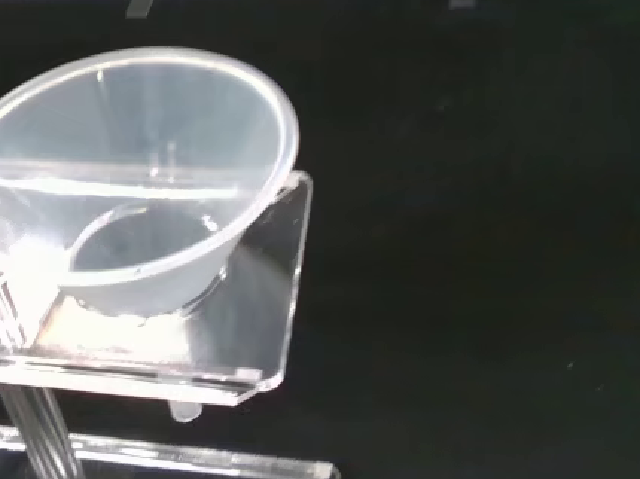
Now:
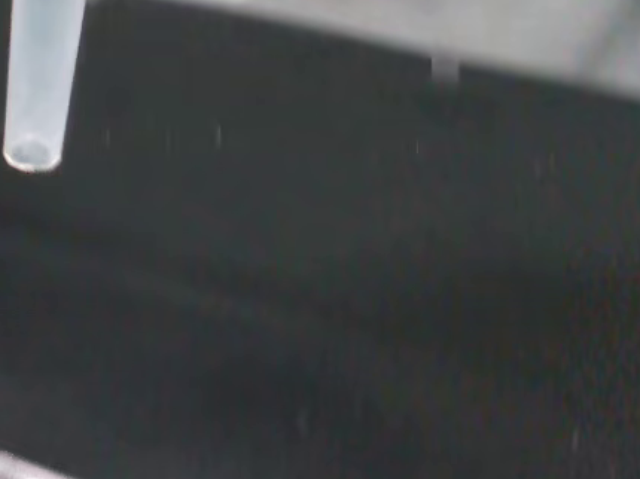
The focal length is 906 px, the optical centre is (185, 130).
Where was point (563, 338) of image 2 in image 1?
[565, 298]
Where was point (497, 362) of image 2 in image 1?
[513, 334]
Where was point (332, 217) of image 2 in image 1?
[377, 223]
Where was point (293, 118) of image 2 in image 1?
[336, 120]
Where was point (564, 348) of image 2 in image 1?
[566, 308]
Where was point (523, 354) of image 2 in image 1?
[533, 322]
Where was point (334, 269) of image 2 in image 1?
[382, 277]
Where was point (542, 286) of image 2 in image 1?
[549, 249]
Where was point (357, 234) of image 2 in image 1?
[398, 235]
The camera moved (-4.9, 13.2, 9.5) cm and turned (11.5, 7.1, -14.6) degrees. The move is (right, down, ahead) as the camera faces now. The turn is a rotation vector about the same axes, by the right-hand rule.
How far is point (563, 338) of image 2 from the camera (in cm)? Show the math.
Match in image 1: (565, 298)
Lens distortion: small
Without the rotation = (565, 298) rotated by (-11.5, -7.1, 14.6) degrees = (382, 564)
Disparity in y = 564 - 338 = 226 px
Pixels from centre = 564 - 130 = 434 px
Depth = (focal length × move down - pixels from centre × move ahead) / disparity = (906 × 13.2 - 434 × 9.5) / 226 = (11959.2 - 4123) / 226 = 7836.2 / 226 = 34.7 cm
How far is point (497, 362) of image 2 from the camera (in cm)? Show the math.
Match in image 1: (513, 334)
Lens distortion: small
Without the rotation = (513, 334) rotated by (-11.5, -7.1, 14.6) degrees = (324, 592)
Disparity in y = 592 - 362 = 230 px
Pixels from centre = 592 - 130 = 462 px
Depth = (focal length × move down - pixels from centre × move ahead) / disparity = (906 × 13.2 - 462 × 9.5) / 230 = (11959.2 - 4389) / 230 = 7570.2 / 230 = 32.9 cm
